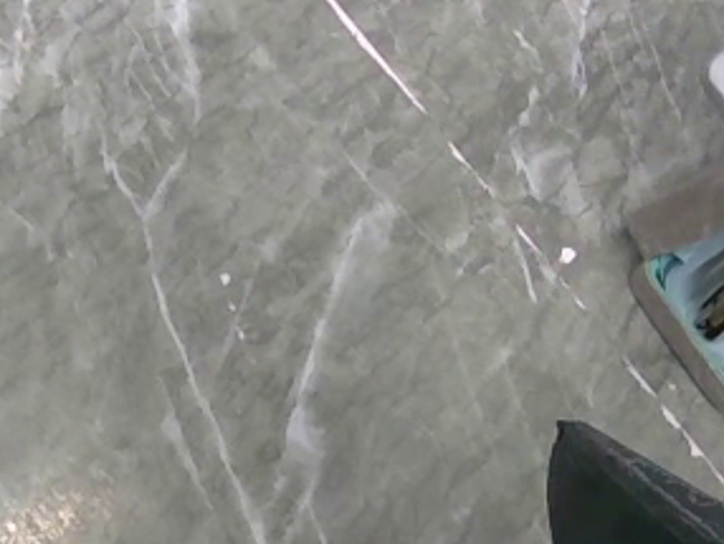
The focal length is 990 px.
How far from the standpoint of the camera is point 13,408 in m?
0.32

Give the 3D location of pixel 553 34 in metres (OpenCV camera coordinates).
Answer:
(0.075, -0.094, 0.404)

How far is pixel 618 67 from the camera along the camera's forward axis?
1.330 feet

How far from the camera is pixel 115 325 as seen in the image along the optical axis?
335 millimetres

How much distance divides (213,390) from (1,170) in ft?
0.35

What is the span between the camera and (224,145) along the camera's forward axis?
0.36m

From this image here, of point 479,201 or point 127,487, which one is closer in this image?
point 127,487

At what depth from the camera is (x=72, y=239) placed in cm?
34.1

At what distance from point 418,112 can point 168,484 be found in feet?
0.55

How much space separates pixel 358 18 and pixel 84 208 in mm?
129

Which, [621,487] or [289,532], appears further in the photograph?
[289,532]

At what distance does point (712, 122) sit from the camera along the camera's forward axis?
40.7 cm

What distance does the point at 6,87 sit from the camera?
13.85 inches

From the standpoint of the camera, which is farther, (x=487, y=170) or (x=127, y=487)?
(x=487, y=170)

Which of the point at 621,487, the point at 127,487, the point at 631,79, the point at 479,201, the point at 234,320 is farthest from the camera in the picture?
the point at 631,79

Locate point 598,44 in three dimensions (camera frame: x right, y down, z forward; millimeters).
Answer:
(94, -91, 407)

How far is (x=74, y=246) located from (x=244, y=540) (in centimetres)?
11.6

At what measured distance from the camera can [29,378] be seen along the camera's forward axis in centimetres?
32.4

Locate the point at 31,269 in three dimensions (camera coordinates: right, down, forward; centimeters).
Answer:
(-11.4, -0.1, 33.5)

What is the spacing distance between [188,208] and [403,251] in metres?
0.08

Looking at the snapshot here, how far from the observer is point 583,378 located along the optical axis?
1.193ft

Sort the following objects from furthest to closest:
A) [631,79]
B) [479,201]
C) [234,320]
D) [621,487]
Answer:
1. [631,79]
2. [479,201]
3. [234,320]
4. [621,487]

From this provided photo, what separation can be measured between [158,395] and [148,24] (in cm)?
14.0
